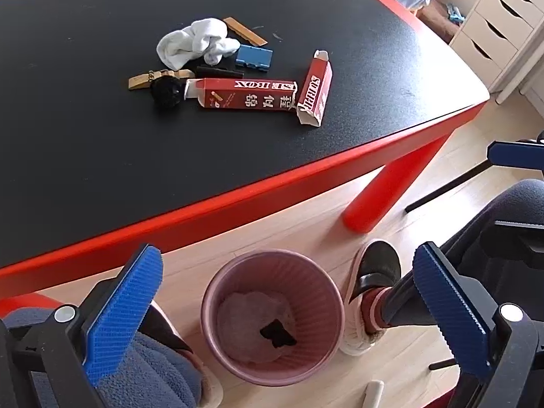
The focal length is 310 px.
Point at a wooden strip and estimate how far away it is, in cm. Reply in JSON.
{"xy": [248, 35], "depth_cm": 30.6}
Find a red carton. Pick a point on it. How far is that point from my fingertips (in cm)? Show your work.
Where the fingertips would meet: at (287, 243), depth ≈ 13.1 cm
Red carton: at (218, 92), depth ≈ 23.5 cm
Forward = object depth - fingertip depth = 23.5 - 13.1 = 10.4 cm
Right of the fingertips ≈ -5.4 cm
Down from the fingertips ≈ -8.9 cm
Distance = sqrt(forward^2 + right^2 + down^2) = sqrt(10.4^2 + (-5.4)^2 + (-8.9)^2) = 14.7 cm
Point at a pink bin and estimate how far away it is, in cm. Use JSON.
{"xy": [268, 270], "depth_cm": 51.3}
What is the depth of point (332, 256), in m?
0.698
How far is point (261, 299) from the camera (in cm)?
57.3
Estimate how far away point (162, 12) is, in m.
0.308
